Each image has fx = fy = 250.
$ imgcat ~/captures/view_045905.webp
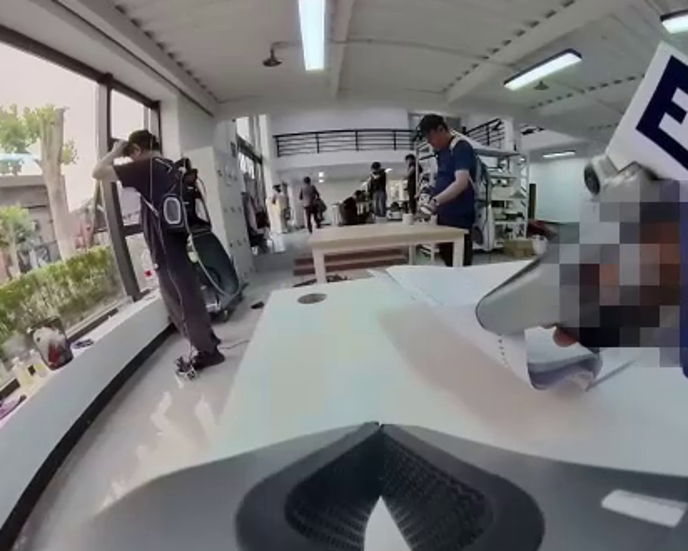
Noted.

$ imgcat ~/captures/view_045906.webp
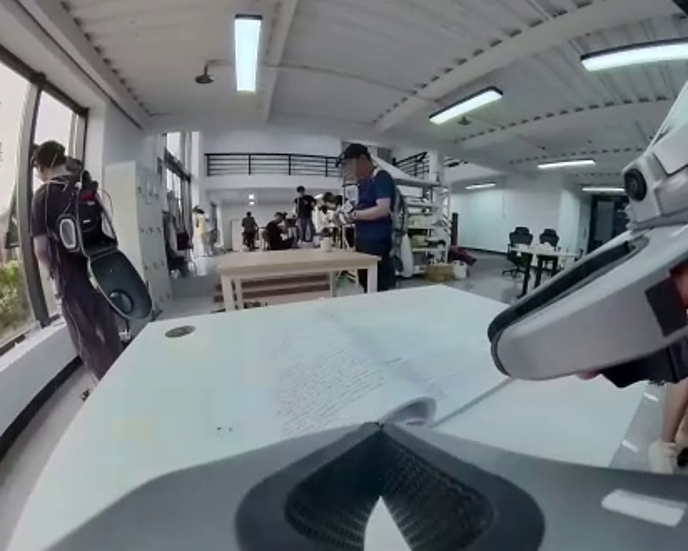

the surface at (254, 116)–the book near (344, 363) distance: 4.58 m
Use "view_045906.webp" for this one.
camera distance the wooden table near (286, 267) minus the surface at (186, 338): 1.07 m
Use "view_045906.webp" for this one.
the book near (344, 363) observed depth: 0.32 m
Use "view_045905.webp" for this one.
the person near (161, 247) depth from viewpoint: 1.38 m
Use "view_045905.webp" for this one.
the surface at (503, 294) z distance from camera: 0.13 m
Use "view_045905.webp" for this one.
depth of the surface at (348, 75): 3.26 m
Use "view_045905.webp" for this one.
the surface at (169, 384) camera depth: 1.50 m
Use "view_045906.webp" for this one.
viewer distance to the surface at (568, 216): 4.88 m
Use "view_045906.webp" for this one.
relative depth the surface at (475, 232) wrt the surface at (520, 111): 2.57 m
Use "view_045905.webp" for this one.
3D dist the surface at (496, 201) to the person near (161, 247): 4.79 m
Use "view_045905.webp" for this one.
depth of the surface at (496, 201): 4.00 m
